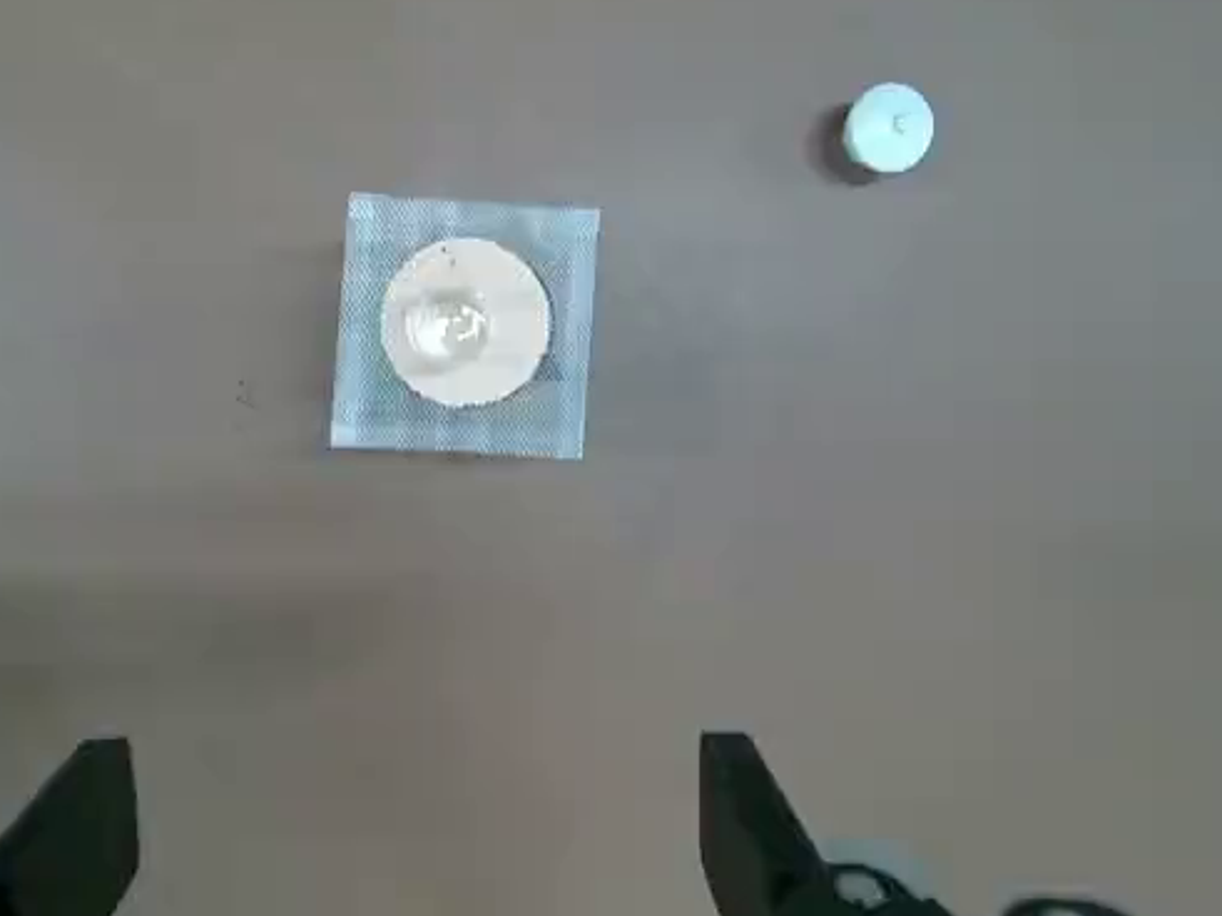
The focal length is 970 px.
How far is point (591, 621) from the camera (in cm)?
61.4
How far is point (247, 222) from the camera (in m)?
0.60
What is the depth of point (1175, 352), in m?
0.61
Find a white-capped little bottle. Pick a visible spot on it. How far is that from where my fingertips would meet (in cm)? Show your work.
Where the fingertips would meet: pixel (425, 742), depth ≈ 15.6 cm
White-capped little bottle: pixel (889, 128), depth ≈ 56.3 cm
Ahead = object depth − fingertip depth = 56.3 − 15.6 = 40.7 cm
Right of the fingertips ≈ 25.0 cm
Down from the fingertips ≈ -21.7 cm
Total distance = √(ahead² + right² + down²) = √(40.7² + 25.0² + (-21.7)²) = 52.5 cm
